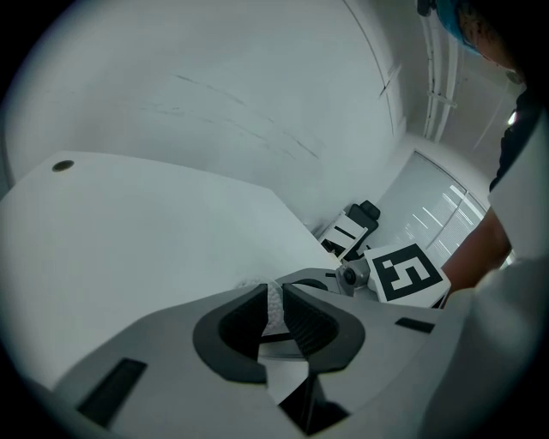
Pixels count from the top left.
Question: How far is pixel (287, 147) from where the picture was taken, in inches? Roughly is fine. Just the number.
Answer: 31

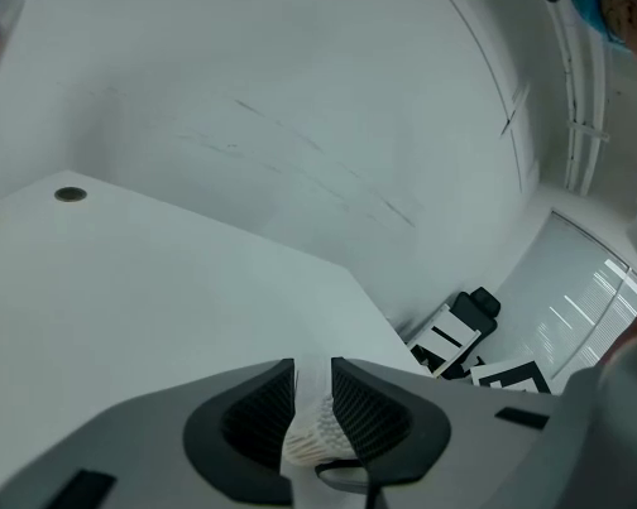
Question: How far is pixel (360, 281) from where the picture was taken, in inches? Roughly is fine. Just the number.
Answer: 43

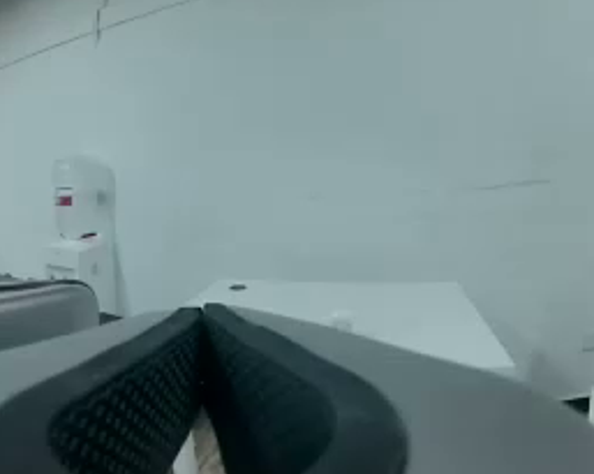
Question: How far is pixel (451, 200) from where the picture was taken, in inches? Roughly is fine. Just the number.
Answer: 59

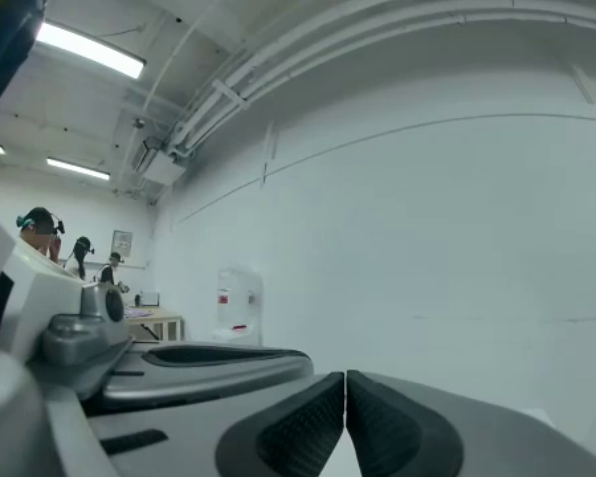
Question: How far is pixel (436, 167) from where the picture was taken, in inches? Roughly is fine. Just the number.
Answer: 35

